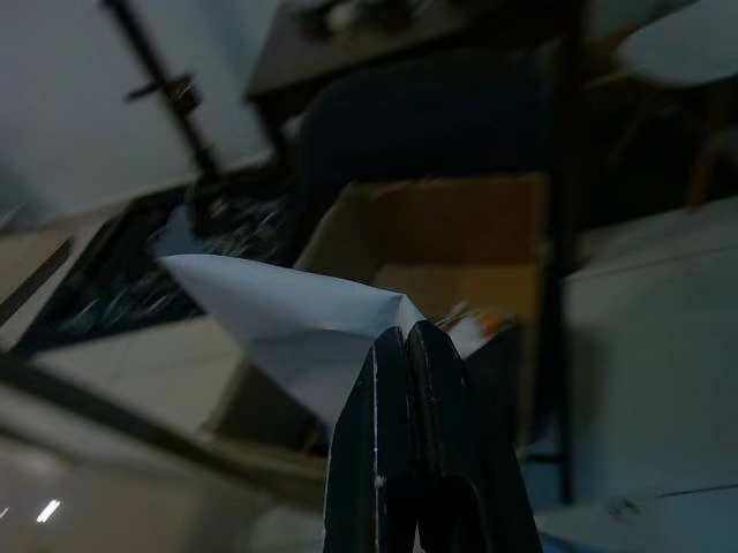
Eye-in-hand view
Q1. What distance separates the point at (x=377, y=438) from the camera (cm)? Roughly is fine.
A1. 7

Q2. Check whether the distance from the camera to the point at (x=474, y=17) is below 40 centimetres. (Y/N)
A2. N

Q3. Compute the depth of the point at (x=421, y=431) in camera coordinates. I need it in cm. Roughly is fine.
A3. 7

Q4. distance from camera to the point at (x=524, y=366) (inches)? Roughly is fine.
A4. 19

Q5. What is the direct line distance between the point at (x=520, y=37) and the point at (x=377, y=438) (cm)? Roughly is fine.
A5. 93

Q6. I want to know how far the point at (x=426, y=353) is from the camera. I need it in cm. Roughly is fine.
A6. 9

